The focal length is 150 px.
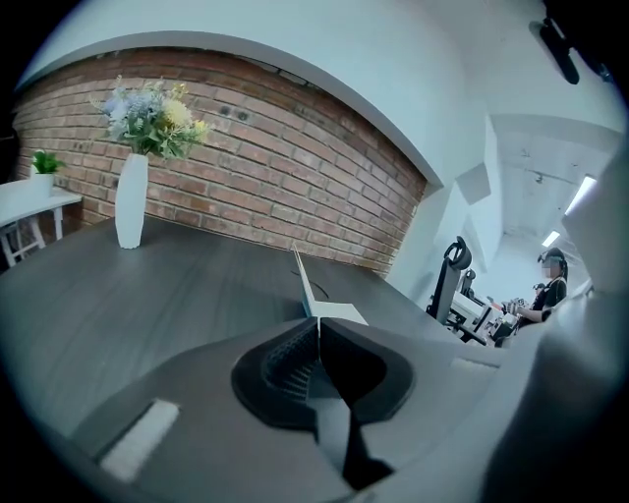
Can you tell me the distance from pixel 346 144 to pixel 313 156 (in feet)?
0.549

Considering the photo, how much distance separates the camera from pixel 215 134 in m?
0.376

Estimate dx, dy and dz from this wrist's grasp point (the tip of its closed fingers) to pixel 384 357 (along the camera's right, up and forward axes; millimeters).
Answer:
(25, 2, -52)

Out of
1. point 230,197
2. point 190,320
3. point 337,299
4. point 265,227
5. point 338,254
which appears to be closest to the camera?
point 190,320

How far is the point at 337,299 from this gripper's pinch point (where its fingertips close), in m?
0.314

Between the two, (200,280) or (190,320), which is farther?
(200,280)

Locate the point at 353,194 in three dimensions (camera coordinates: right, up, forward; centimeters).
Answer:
(17.2, 26.0, 65.1)

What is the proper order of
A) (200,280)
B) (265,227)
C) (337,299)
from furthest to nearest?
(265,227), (337,299), (200,280)

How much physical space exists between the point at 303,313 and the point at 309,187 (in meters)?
0.475

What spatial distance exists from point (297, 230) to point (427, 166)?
752 mm

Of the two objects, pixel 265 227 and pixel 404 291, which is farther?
pixel 404 291

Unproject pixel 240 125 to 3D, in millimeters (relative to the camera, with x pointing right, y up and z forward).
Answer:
(-265, 438, 395)

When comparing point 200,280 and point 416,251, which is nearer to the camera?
point 200,280

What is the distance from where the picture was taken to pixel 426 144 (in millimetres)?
536

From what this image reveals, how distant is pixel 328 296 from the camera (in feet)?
1.327

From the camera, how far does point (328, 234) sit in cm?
68.2

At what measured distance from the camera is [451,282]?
668mm

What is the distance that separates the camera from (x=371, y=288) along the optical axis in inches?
22.71

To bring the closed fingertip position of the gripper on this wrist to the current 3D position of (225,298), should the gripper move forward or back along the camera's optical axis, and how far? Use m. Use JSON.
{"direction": "forward", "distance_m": 0.140}

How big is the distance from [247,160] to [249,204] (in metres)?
0.161

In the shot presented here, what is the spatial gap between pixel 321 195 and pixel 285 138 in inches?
10.46

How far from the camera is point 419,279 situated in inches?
31.72

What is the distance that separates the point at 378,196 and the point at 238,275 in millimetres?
719

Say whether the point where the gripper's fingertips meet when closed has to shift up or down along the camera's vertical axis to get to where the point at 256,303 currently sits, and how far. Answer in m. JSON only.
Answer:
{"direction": "down", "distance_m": 0.052}

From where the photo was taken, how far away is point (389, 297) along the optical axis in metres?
0.547

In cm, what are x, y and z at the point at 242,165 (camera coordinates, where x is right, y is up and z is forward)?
(-26.2, 30.1, 45.3)

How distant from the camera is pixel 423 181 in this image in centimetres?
78.8
